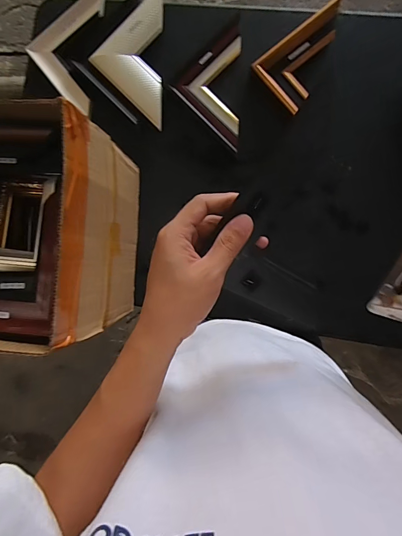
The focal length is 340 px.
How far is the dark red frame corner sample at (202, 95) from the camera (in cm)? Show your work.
Edges: (235, 16), (235, 153)
Actual size ≈ 26.0 cm
Size in the image = 153 - 16 = 137 px
Distance = focal length * actual size / size in the image = 340 * 26.0 / 137 = 64.5 cm
